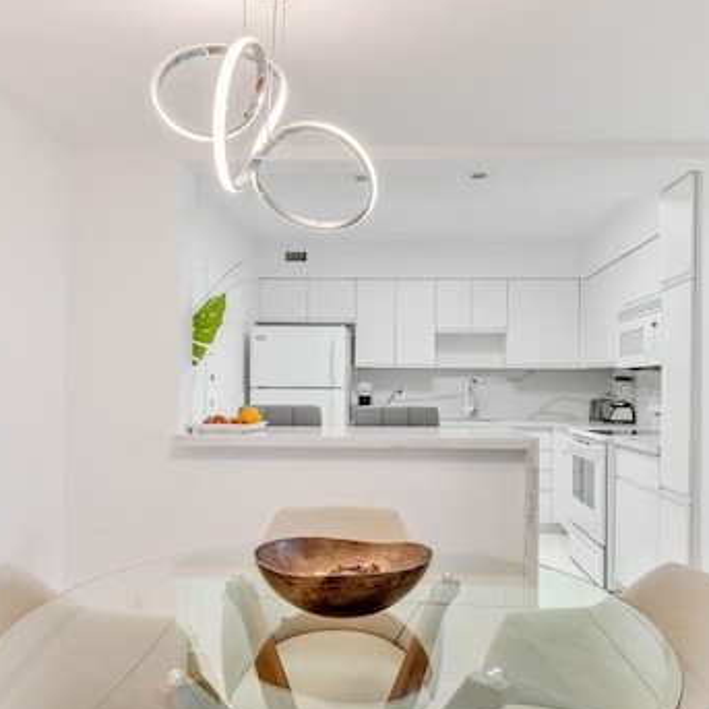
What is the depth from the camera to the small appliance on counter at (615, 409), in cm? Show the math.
Opposite edges: (588, 409), (636, 411)
True span across the view ≈ 38.5 cm
Span in pixels = √((636 - 588)² + (411 - 409)²) = 48 px
Focal length ≈ 640 px
Depth = focal length · true span / span in pixels = 640 · 38.5 / 48 = 513.3 cm
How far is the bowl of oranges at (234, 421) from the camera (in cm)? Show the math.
Opposite edges: (189, 430), (263, 414)
True span across the view ≈ 32.6 cm
Span in pixels = √((263 - 189)² + (430 - 414)²) = 76 px
Depth = focal length · true span / span in pixels = 640 · 32.6 / 76 = 274.5 cm
